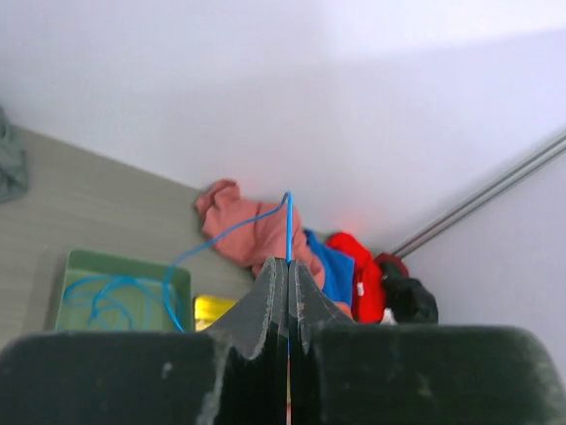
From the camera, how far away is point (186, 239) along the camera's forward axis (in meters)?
0.74

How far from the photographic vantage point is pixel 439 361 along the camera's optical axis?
3.2cm

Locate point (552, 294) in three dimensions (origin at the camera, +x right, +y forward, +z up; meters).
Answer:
(0.563, 0.774, -0.171)

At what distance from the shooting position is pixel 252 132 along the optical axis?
0.74 m

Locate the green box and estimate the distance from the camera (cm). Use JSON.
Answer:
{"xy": [74, 269], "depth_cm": 57.7}

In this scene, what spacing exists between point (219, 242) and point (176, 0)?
41.3 centimetres

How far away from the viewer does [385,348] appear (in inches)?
1.28

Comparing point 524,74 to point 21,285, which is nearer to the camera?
point 21,285

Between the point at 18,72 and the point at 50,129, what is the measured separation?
10.9cm

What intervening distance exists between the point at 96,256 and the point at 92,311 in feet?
0.26

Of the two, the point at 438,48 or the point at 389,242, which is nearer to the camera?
the point at 438,48

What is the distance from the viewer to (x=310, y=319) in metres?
0.09

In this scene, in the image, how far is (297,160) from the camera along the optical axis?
813 mm

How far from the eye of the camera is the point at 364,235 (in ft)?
3.48

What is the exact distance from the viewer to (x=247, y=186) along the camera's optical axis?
857 mm

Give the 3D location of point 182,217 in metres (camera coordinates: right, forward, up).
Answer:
(-0.199, 0.770, -0.011)

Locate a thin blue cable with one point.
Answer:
[287,219]

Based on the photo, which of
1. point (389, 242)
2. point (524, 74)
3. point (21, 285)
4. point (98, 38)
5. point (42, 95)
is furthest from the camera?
point (389, 242)

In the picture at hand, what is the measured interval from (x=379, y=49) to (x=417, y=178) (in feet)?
1.18
